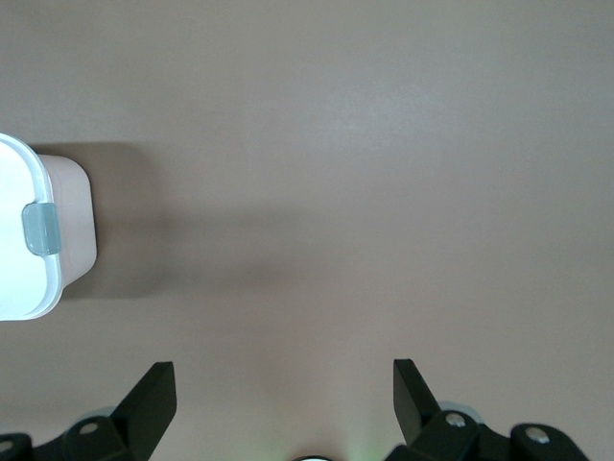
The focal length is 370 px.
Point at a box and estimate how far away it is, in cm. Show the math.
Pixel: (78, 214)
Endpoints: (48, 156), (48, 311)
Size in pixels = 311 - 156 = 155 px
Actual size: about 20.9 cm
Depth = focal length * actual size / size in pixels = 370 * 20.9 / 155 = 49.9 cm
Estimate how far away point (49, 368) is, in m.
0.659
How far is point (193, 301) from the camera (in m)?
0.631
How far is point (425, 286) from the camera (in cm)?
61.9
